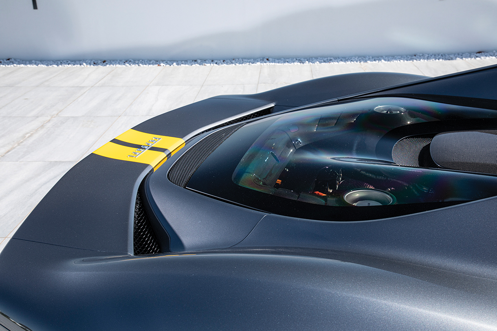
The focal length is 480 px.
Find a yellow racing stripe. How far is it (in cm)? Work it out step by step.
Position in the image: (142, 150)
Edge pixels: (93, 152), (184, 145)
Size in the image = √((184 - 93)² + (152 - 145)²) = 91 px
Actual size ≈ 30.5 cm
Distance = focal length × actual size / size in the image = 480 × 30.5 / 91 = 160.9 cm
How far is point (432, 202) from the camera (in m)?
1.141
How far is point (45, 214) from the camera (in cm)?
135.1
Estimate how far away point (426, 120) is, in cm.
151.1
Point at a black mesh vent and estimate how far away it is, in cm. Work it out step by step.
Position in the image: (198, 155)
Edge pixels: (169, 180), (244, 123)
Size in the image = √((244 - 169)² + (180 - 123)²) = 94 px
Actual size ≈ 29.5 cm
Distance = focal length × actual size / size in the image = 480 × 29.5 / 94 = 150.6 cm
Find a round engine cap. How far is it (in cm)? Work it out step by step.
Position in the image: (368, 198)
Edge pixels: (343, 197), (393, 198)
Size in the image = √((393 - 343)² + (198 - 197)²) = 50 px
Actual size ≈ 12.6 cm
Distance = focal length × actual size / size in the image = 480 × 12.6 / 50 = 121.0 cm
